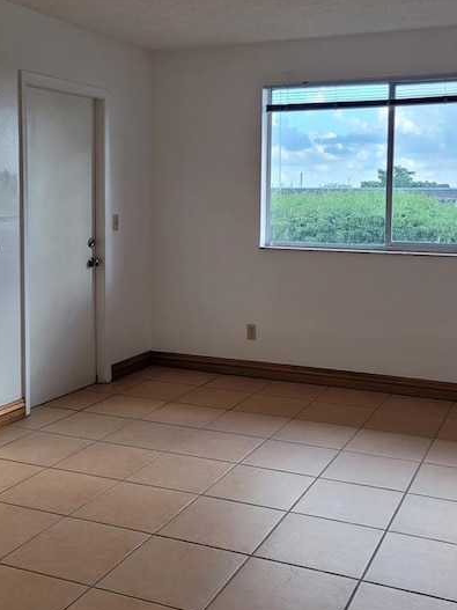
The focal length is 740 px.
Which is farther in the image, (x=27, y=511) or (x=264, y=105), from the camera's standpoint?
(x=264, y=105)

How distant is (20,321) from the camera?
4274 mm

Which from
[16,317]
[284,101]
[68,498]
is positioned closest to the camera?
[68,498]

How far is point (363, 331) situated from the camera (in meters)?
5.00

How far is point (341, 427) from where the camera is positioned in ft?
13.9

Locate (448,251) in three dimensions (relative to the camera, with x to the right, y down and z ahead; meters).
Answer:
(1.41, -0.34, 4.76)

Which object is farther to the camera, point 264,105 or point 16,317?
point 264,105

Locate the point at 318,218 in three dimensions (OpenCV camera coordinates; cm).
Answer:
(63, -61, 512)

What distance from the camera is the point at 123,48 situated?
503 centimetres

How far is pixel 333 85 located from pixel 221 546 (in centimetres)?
325

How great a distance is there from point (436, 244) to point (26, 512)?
3.03 metres

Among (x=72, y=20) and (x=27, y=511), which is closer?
(x=27, y=511)

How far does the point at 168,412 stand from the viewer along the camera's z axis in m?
4.49

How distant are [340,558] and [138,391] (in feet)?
8.02

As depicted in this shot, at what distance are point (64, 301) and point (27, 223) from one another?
68cm

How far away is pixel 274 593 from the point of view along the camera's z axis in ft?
8.24

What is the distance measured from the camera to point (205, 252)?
542 cm

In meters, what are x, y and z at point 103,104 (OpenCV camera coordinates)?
(-0.84, -1.34, 4.87)

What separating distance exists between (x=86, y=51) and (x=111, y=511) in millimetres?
2949

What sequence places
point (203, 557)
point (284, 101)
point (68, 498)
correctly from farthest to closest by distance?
point (284, 101)
point (68, 498)
point (203, 557)

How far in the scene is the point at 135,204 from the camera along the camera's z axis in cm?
536

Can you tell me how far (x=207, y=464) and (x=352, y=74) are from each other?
2.74 m

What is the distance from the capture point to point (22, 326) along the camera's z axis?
430 centimetres
